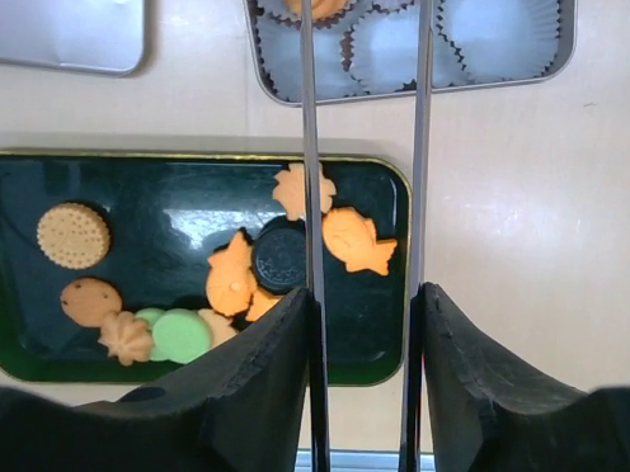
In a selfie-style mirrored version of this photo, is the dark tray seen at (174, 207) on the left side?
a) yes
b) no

b

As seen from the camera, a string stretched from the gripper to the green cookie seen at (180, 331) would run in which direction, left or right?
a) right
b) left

b

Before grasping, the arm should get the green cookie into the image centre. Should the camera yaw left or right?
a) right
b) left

b

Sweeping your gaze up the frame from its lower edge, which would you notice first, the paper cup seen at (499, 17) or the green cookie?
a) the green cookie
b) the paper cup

a

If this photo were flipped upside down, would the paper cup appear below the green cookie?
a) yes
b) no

a

